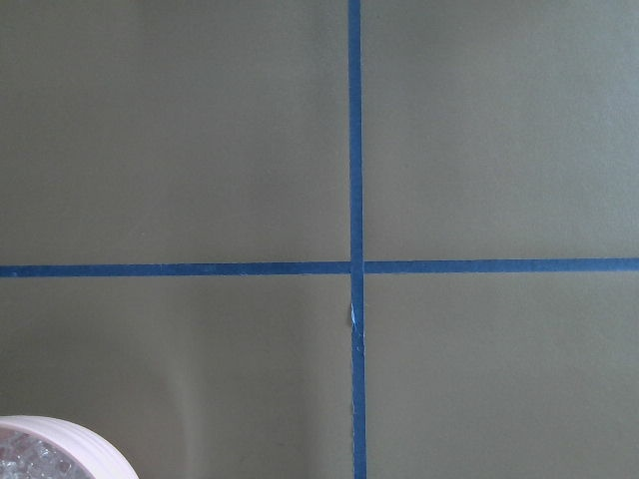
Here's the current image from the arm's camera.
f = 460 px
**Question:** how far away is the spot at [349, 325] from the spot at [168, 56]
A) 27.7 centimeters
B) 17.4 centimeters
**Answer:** A

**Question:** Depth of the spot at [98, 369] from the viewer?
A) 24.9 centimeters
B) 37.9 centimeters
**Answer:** B

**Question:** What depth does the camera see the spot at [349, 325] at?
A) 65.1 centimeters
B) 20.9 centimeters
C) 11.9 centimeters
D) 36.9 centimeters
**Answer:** D

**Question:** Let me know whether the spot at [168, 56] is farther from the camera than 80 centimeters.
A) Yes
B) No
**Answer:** B

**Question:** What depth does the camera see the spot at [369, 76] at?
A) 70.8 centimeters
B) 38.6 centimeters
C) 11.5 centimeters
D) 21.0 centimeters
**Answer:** B

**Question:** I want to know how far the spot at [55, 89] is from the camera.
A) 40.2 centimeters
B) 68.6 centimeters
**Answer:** A

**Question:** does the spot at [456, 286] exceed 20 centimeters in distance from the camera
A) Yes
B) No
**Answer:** A

